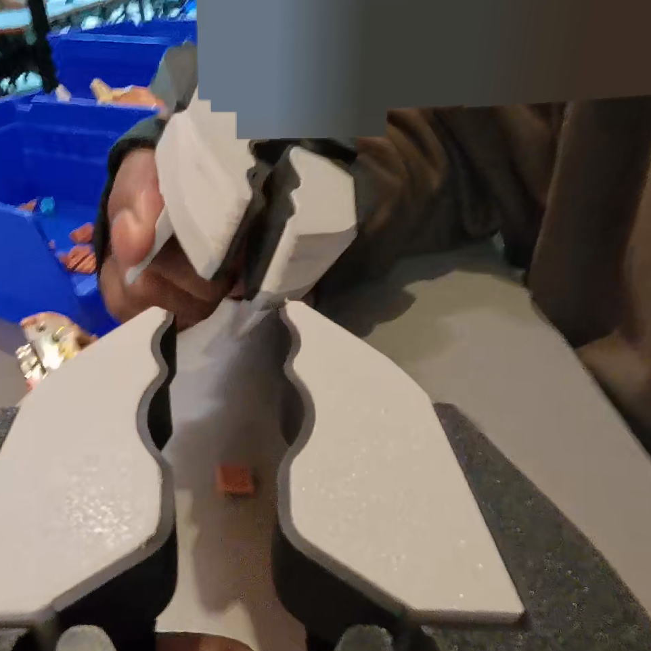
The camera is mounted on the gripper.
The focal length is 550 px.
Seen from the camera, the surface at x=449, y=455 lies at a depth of 88 mm.
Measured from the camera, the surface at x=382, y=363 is 108 mm away.
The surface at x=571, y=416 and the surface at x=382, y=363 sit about 235 mm from each other.
